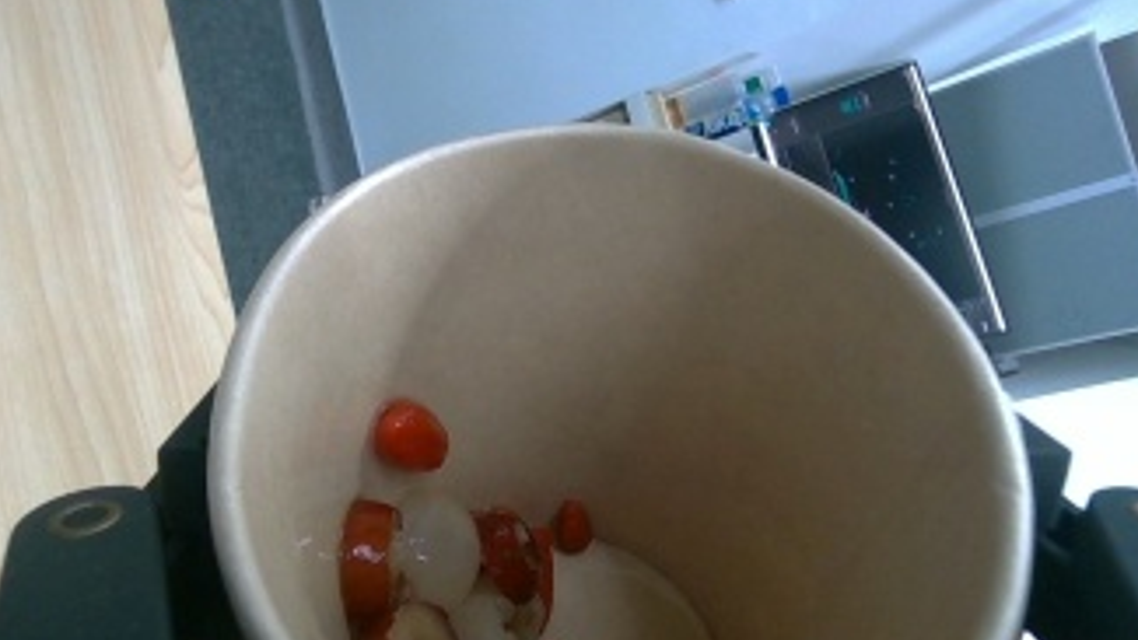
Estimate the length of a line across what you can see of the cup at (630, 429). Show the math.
Actual size ≈ 7.3 cm
Endpoints: (215, 426), (1017, 432)
Size in the image = sqrt((1017 - 215)^2 + (432 - 426)^2) = 802 px
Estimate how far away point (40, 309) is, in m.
0.370
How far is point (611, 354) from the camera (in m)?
0.119
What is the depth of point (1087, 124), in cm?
169.4
